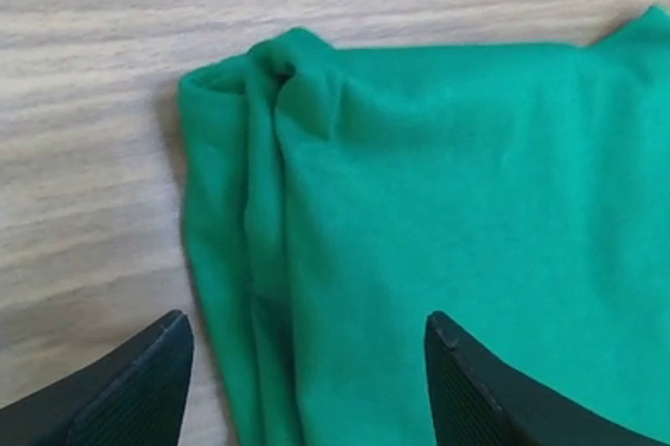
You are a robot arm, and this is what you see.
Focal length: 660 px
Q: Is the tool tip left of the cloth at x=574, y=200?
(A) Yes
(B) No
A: (A) Yes
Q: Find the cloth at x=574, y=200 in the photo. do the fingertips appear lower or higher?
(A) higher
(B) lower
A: (B) lower
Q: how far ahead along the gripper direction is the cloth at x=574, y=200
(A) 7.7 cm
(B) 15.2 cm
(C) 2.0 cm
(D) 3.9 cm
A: (A) 7.7 cm
